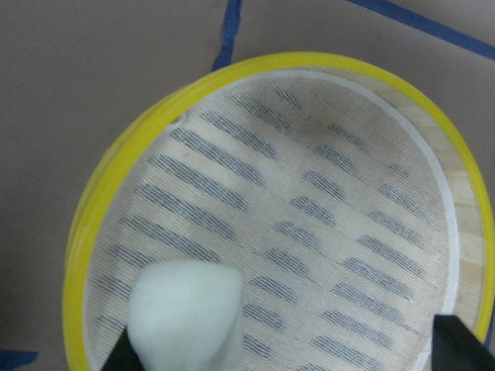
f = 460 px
**Question:** To have my jaws aim straight at the white bun at (186, 322), which way in my camera view: up or down?
**Answer:** It has to go up to point at the white bun at (186, 322).

**Question:** Horizontal alignment with the white bun at (186, 322) requires moving which way, left or right?
**Answer:** It's left for the white bun at (186, 322).

**Question:** How much distance separates the camera from the white bun at (186, 322)? Use inches.
**Answer:** I'd say 6 inches.

